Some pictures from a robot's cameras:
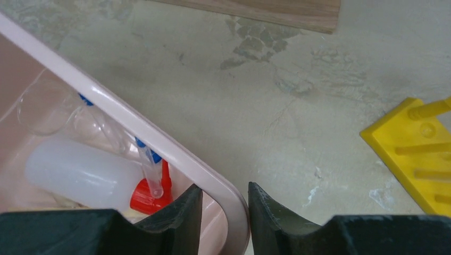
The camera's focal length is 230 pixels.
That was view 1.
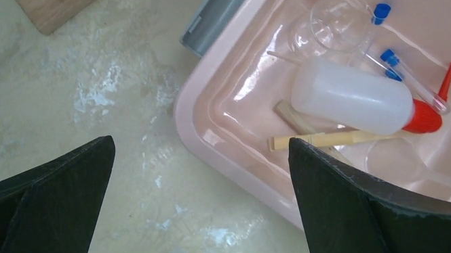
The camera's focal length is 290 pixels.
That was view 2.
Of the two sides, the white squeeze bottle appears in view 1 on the left.
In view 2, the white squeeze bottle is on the right.
